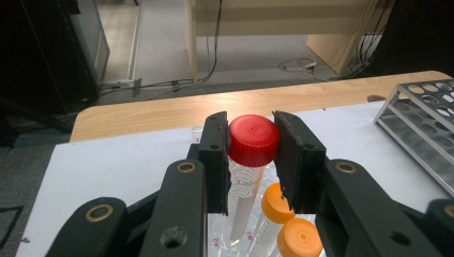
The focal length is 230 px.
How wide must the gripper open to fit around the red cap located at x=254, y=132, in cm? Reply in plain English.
A grasp on the red cap located at x=254, y=132 requires a jaw opening of about 1.9 cm.
